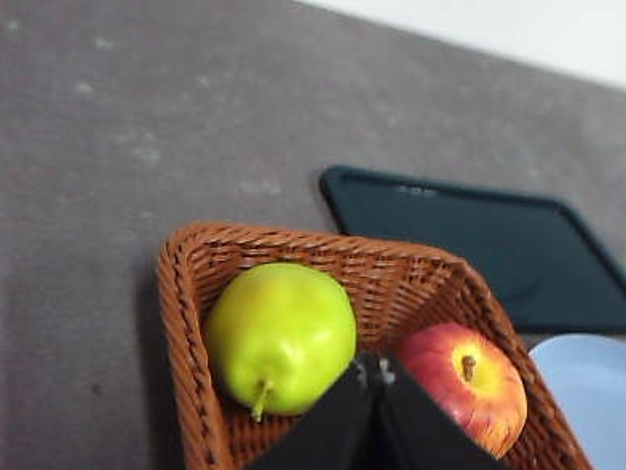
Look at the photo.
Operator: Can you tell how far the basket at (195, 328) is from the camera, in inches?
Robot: 12.6 in
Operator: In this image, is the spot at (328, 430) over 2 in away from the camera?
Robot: yes
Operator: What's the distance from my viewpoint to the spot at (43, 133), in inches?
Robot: 19.1 in
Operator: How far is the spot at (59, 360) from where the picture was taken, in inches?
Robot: 14.3 in
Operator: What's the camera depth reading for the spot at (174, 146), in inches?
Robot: 20.8 in
